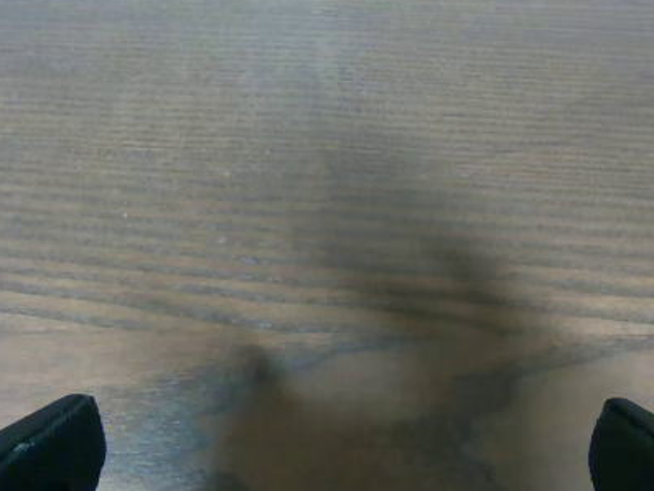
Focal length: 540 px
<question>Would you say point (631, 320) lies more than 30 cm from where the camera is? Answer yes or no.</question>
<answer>No</answer>
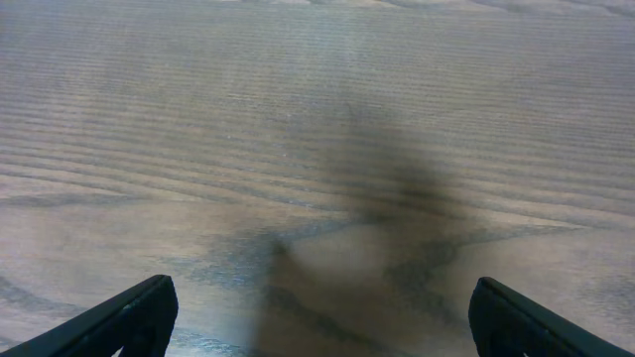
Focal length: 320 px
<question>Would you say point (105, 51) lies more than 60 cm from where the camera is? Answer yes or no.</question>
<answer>No</answer>
